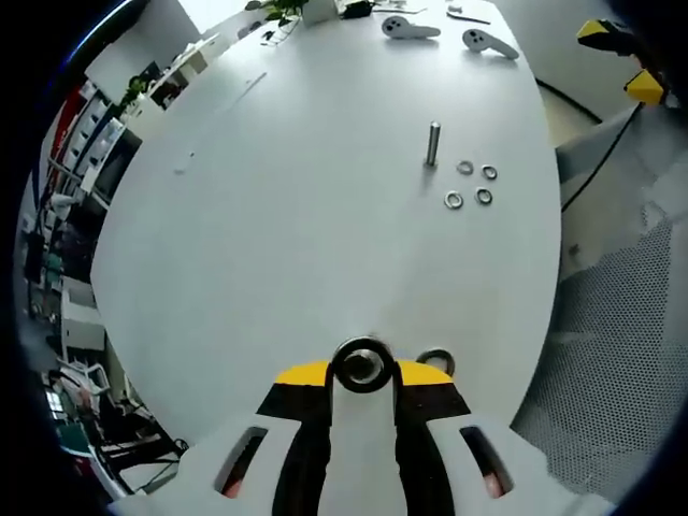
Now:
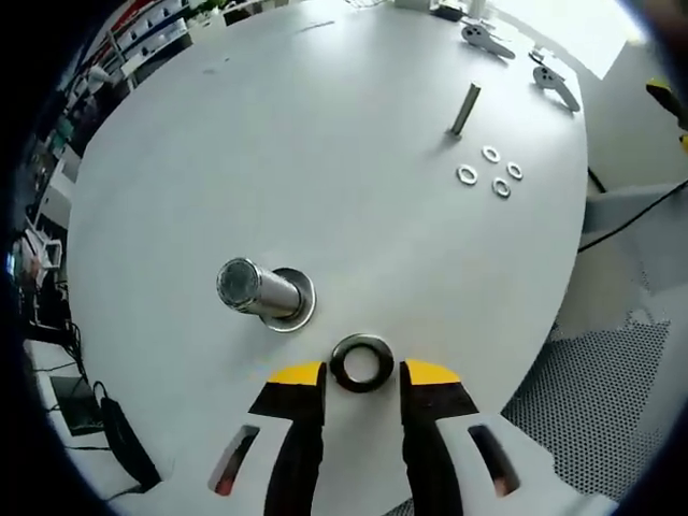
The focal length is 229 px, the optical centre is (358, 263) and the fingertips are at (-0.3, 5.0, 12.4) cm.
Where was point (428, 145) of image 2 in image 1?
[414, 186]
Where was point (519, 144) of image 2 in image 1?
[483, 138]
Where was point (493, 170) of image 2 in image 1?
[472, 181]
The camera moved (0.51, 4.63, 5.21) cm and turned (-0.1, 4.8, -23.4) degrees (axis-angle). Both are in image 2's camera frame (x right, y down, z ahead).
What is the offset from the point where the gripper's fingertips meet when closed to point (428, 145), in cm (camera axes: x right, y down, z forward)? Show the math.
Same point in image 1: (414, 186)
Lens distortion: too large to triangulate
Depth ≈ 16.5 cm
Right of the camera ≈ 5.8 cm
Down from the camera ≈ -9.7 cm
From the fingertips = (right, down, depth) - fingertips = (5.8, -9.7, 16.5) - (-0.3, 5.0, 12.4) = (6.1, -14.7, 4.1) cm
Would the fingertips close on that exact spot? no
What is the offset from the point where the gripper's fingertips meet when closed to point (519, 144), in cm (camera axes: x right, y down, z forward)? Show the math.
Same point in image 1: (483, 138)
Lens distortion: too large to triangulate
Depth ≈ 17.6 cm
Right of the camera ≈ 17.4 cm
Down from the camera ≈ -12.8 cm
From the fingertips = (right, down, depth) - fingertips = (17.4, -12.8, 17.6) - (-0.3, 5.0, 12.4) = (17.7, -17.8, 5.2) cm
Would the fingertips close on that exact spot? no
